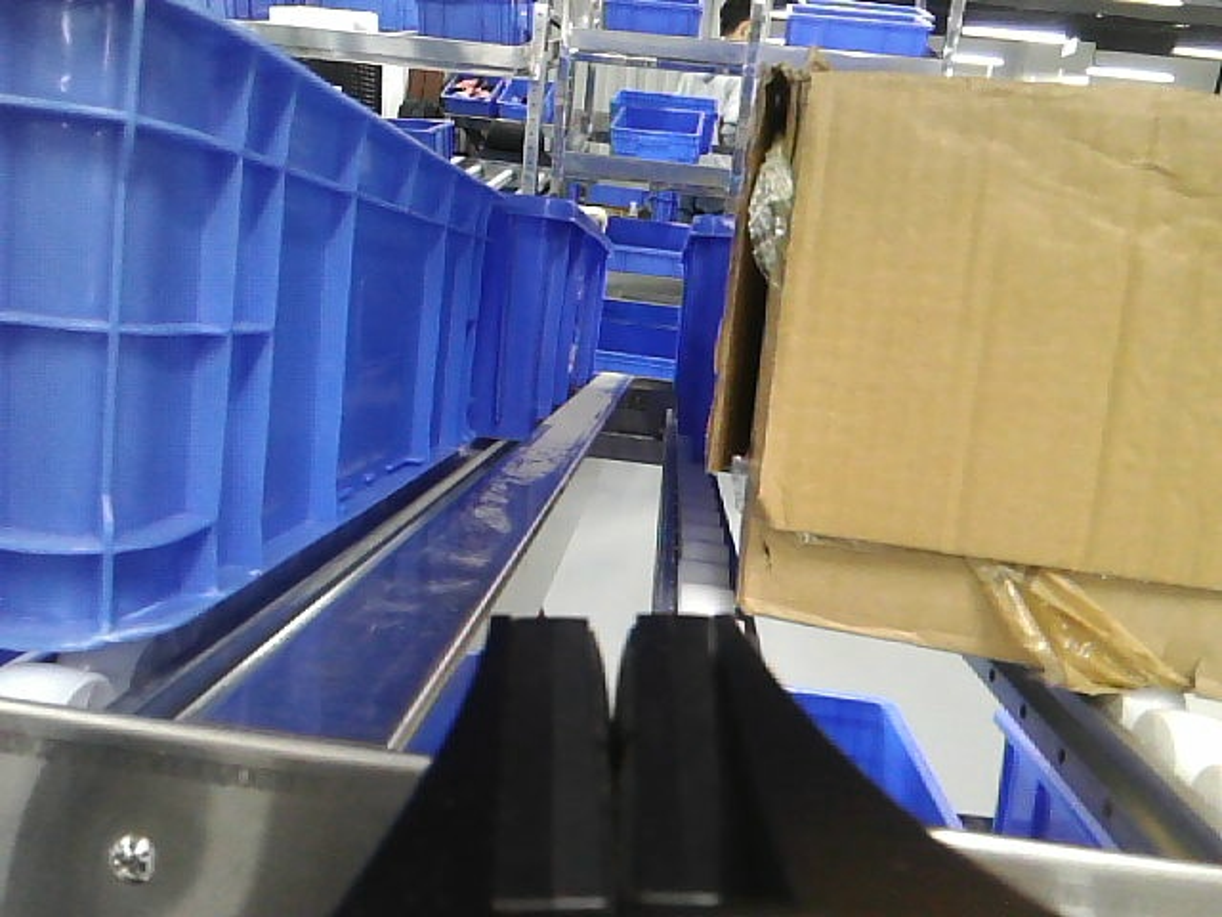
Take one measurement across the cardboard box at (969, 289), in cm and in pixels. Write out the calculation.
Real span ≈ 19.4 cm
Edges: (963, 651), (974, 78)
Apparent span = √((974 - 963)² + (651 - 78)²) = 573 px
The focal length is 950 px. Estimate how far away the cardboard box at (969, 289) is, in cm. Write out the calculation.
Depth = focal length × real span / apparent span = 950 × 19.4 / 573 = 32.2 cm
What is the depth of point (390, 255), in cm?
41.7
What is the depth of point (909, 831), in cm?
7.4
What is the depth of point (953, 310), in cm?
31.7
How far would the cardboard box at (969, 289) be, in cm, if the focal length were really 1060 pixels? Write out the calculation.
Depth = focal length × real span / apparent span = 1060 × 19.4 / 573 = 35.9 cm
